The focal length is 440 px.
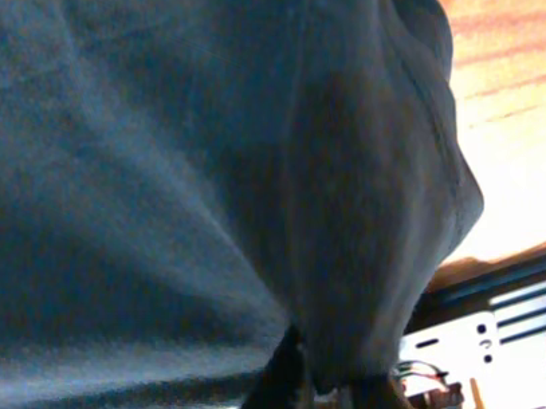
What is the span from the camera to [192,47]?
6.77 inches

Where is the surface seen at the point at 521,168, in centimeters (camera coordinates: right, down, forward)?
(13.7, -2.0, 22.6)

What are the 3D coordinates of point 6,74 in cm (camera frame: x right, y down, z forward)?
(-10.6, -5.2, 18.4)

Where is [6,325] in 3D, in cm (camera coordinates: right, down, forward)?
(-12.1, 5.5, 21.6)

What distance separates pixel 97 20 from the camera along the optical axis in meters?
0.171

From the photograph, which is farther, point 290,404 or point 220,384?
point 220,384

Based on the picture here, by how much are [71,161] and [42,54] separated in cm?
4.5

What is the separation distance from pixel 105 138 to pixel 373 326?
0.495ft

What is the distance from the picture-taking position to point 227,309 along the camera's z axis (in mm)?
222

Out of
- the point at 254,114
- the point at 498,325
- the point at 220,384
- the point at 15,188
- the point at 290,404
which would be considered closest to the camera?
the point at 290,404

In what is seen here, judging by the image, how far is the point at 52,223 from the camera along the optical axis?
0.209m

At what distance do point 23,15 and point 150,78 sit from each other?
5.0cm

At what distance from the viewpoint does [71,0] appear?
0.552 ft

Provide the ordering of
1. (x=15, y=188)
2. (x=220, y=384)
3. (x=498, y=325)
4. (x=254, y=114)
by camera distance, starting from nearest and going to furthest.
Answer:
(x=254, y=114)
(x=15, y=188)
(x=220, y=384)
(x=498, y=325)

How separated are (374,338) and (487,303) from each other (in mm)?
212

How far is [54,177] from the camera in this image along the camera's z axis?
20.2cm

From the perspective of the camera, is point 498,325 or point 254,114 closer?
point 254,114

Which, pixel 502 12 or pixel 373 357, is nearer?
pixel 373 357

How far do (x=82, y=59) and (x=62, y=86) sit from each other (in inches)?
0.60

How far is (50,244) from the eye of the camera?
21.1 cm

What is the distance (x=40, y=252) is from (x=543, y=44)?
251mm

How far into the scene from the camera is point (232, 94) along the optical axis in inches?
6.72

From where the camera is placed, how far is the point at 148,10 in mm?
168
